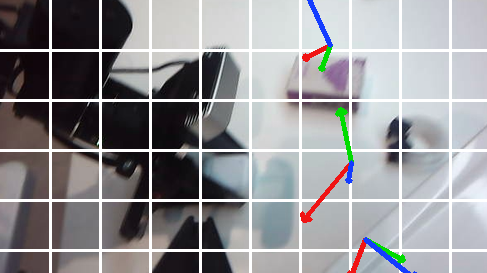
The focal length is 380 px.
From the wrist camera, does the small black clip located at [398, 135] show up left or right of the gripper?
right
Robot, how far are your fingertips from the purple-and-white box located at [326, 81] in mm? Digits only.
314
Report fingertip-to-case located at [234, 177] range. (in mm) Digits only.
261
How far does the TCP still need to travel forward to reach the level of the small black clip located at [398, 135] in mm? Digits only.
212
